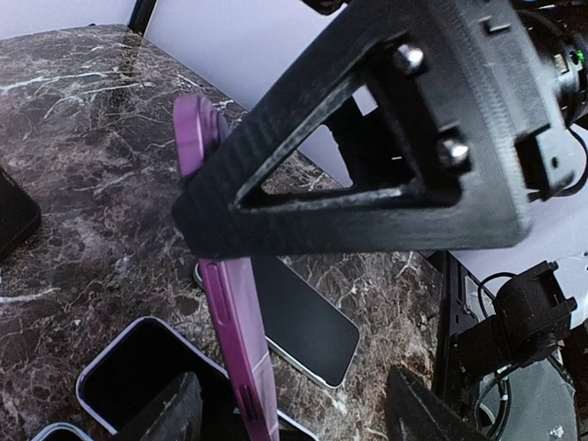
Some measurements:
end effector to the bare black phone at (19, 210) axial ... 95 millimetres
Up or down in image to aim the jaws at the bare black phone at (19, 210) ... up
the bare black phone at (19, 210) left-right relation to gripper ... left
